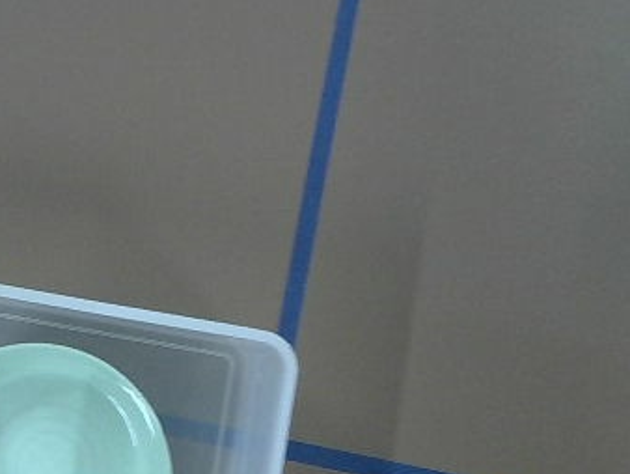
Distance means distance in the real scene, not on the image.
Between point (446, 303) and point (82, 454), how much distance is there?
0.19 m

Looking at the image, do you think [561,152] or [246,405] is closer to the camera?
[246,405]

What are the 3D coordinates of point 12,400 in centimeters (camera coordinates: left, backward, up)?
(14.4, -40.2, -7.8)

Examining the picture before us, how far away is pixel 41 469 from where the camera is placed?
0.40 meters

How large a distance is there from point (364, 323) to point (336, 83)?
0.401 ft

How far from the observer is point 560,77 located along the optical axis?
0.46 m

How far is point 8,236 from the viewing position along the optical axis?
1.348ft

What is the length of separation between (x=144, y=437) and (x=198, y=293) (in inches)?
2.90

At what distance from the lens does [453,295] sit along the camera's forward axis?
0.45m

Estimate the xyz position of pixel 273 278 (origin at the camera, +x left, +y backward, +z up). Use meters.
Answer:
(0.021, -0.432, -0.021)

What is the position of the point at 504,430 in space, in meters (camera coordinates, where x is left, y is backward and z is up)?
(-0.093, -0.447, -0.096)

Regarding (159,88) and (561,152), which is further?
(561,152)

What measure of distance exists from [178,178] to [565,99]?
204 millimetres

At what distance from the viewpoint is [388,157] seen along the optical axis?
446mm

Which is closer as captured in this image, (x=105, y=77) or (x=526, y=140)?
(x=105, y=77)

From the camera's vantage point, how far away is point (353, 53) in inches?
17.58

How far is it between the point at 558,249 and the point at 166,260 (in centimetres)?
19.9

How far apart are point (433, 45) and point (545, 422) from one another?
0.651 feet

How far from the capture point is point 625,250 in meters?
0.46

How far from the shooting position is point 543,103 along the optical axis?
18.18 inches

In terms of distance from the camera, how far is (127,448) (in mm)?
411
